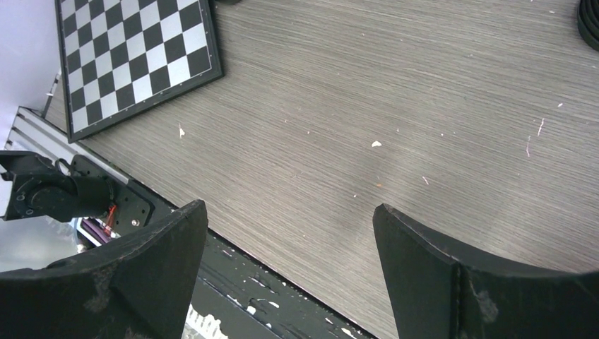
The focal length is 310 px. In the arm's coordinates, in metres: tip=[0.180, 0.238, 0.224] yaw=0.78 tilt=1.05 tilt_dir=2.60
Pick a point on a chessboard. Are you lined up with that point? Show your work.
Chessboard: pixel (140, 51)
Where the gripper would land if it went straight down: (364, 210)
Error right in the picture ≈ -0.324 m
Error up in the picture ≈ 0.239 m
Picture right, in the arm's axes = (cos(yaw), sin(yaw)) = (cos(0.78), sin(0.78)) = (0.711, 0.703)
Picture up, in the arm's axes = (-sin(yaw), cos(yaw)) = (-0.703, 0.711)
Move = error right · picture right + error up · picture up = -0.324 · (0.711, 0.703) + 0.239 · (-0.703, 0.711) = (-0.398, -0.058) m
Goal = tip + move = (0.180, 0.238) + (-0.398, -0.058) = (-0.218, 0.180) m
Length of the move = √((-0.398)² + (-0.058)²) = 0.402 m
Lined up (within 0.02 m)? 0.402 ≥ 0.02, so no
